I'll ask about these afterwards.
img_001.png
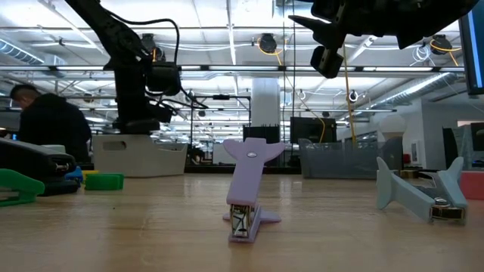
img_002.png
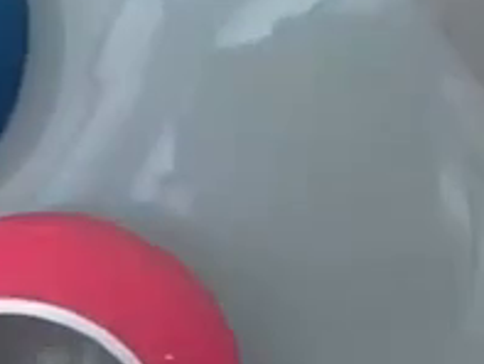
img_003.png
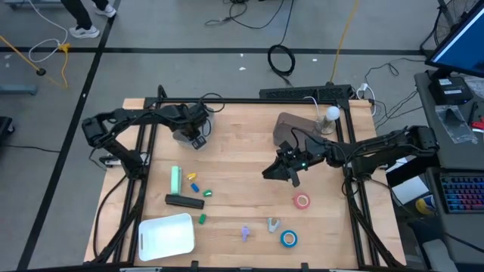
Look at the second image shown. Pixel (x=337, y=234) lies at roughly 12.9 cm from the camera.
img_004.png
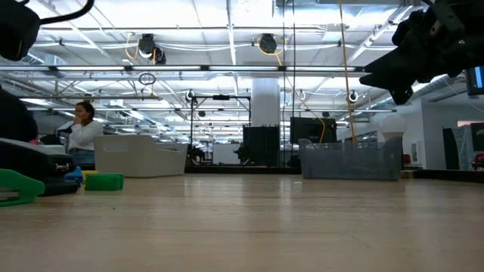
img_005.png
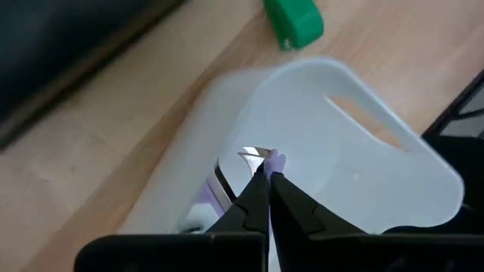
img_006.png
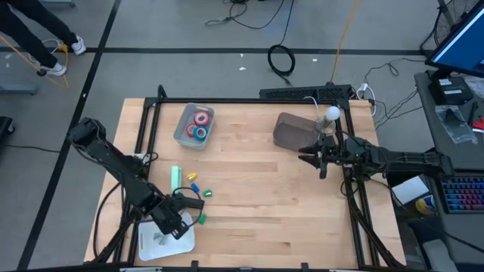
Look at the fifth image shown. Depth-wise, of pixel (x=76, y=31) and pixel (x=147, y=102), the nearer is pixel (x=76, y=31).
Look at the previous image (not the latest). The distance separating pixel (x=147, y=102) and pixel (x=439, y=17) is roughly 22.7 cm.
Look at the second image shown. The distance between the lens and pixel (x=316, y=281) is 13.0 cm.
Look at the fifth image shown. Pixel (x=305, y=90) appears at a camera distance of 15.7 cm.
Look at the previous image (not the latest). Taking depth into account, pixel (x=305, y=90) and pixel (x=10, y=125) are 14.2 cm apart.
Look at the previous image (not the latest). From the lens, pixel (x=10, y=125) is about 7.9 cm away.
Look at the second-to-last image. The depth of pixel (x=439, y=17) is 19.0 cm.
